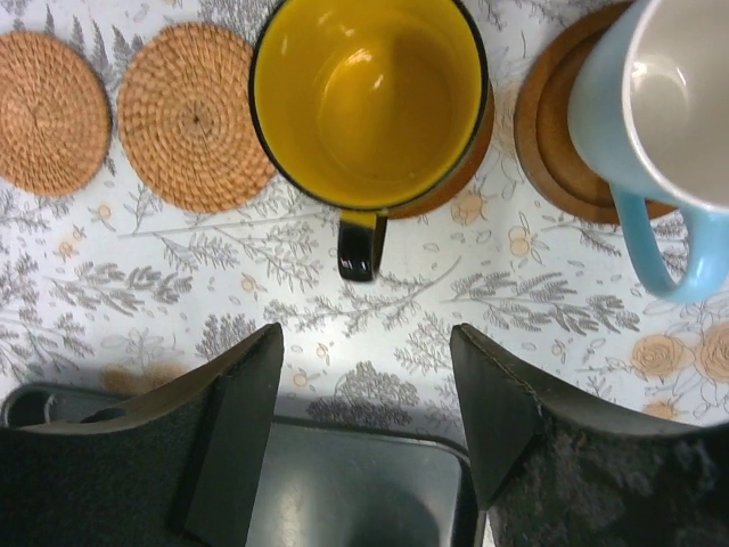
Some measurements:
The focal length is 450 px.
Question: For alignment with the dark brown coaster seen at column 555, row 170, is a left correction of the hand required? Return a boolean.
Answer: false

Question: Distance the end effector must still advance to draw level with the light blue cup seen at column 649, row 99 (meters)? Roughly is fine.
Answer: 0.13

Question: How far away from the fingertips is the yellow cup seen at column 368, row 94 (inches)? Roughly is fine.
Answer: 6

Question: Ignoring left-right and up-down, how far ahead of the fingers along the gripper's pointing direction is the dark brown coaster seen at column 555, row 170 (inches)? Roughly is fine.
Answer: 5

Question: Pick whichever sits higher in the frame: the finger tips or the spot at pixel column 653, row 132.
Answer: the spot at pixel column 653, row 132

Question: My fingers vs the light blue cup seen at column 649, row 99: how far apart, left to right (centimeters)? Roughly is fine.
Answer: 14 right

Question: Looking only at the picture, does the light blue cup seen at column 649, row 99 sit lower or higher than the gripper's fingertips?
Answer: higher

